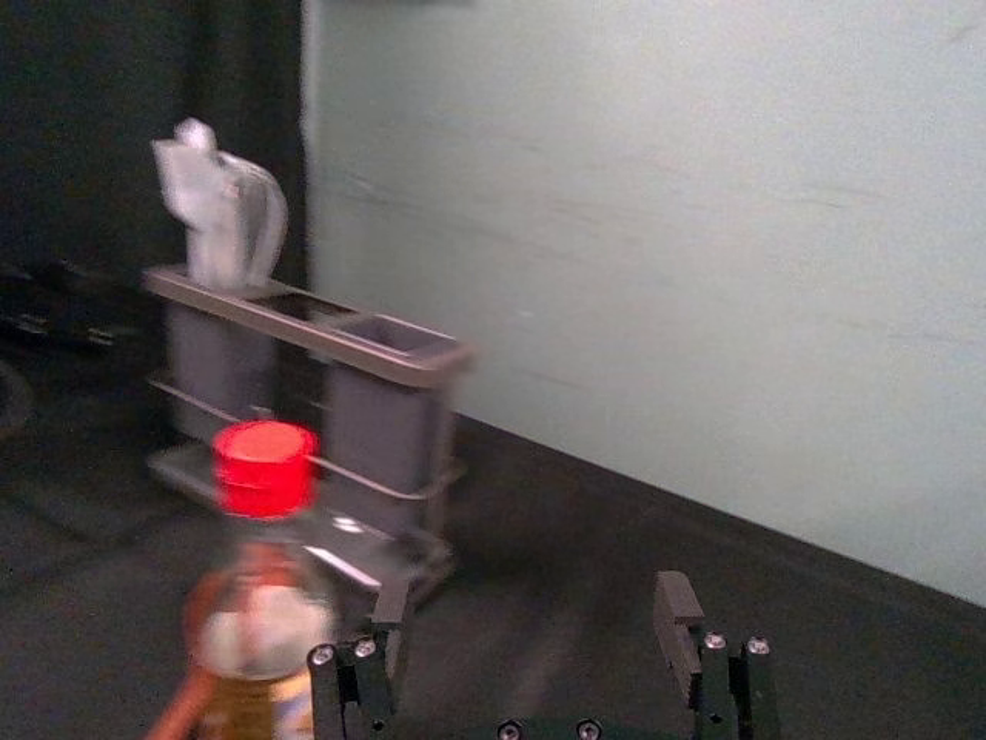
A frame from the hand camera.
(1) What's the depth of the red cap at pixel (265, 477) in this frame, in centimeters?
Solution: 18.8 cm.
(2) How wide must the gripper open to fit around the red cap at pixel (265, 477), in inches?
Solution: 1.1 in.
